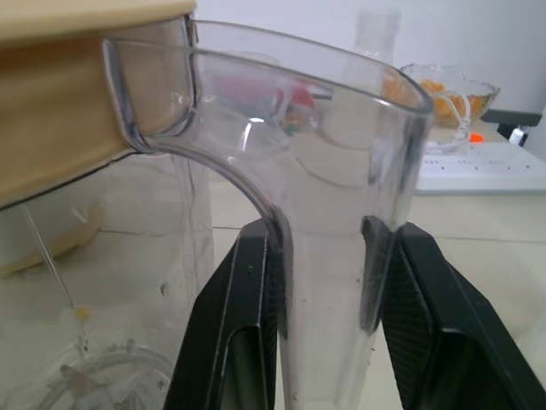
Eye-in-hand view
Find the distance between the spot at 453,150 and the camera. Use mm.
439 mm
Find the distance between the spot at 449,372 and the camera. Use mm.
61 mm
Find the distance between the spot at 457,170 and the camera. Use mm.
400 mm
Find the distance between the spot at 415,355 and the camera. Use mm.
66 mm
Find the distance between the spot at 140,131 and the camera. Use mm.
77 mm
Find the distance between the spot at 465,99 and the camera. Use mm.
484 mm
